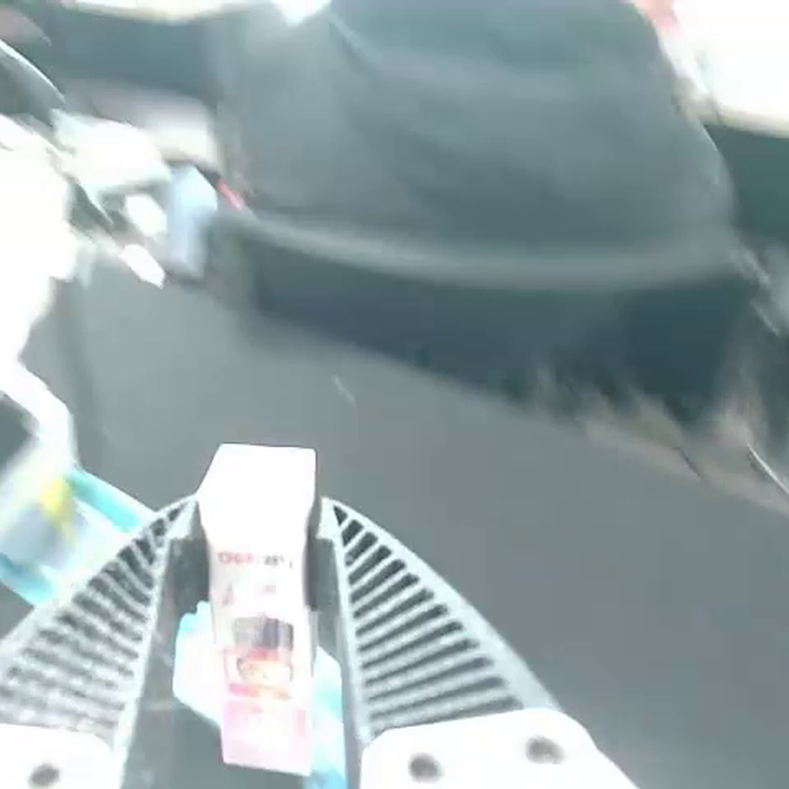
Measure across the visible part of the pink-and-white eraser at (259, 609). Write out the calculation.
True span ≈ 1.7 cm
Edges: (211, 609), (310, 610)
Span in the image = √((310 - 211)² + (610 - 609)²) = 99 px
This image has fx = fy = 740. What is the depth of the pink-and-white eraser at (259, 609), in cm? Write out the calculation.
Depth = focal length × true span / span in the image = 740 × 1.7 / 99 = 12.7 cm
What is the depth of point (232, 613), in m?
0.13
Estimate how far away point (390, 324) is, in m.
0.62
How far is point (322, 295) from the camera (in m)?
0.61
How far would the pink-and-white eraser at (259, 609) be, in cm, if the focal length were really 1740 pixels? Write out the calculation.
Depth = focal length × true span / span in the image = 1740 × 1.7 / 99 = 29.9 cm
